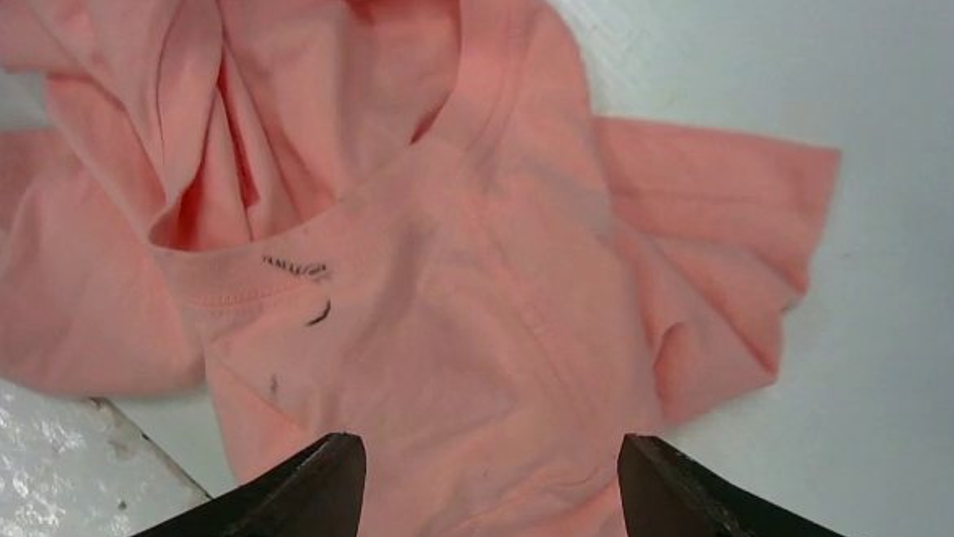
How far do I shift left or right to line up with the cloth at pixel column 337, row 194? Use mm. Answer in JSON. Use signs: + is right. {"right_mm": -59}
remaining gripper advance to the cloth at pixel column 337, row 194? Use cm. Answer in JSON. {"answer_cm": 12.7}
